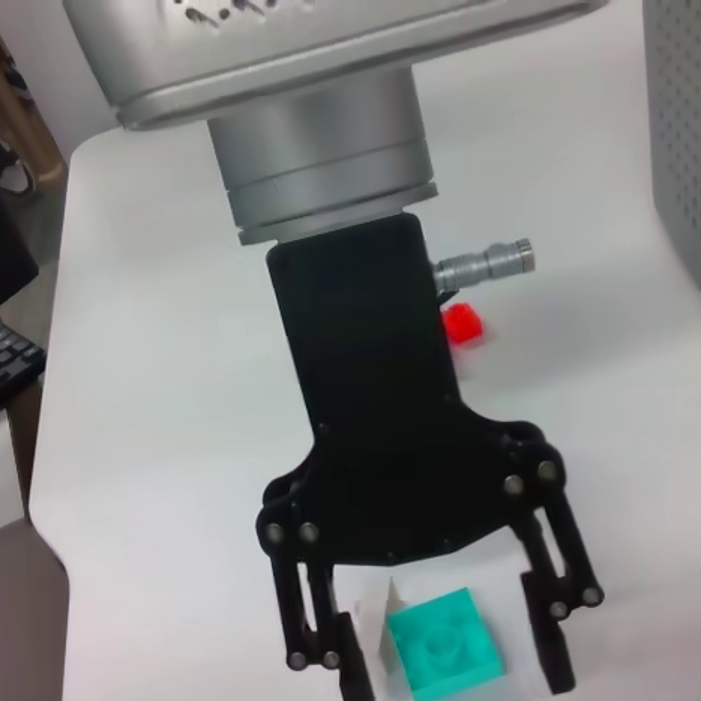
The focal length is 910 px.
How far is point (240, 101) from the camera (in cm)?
19.5
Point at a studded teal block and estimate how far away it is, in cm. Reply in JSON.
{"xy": [443, 641], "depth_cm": 31.4}
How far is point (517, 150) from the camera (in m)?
0.539
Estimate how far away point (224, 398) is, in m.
0.451
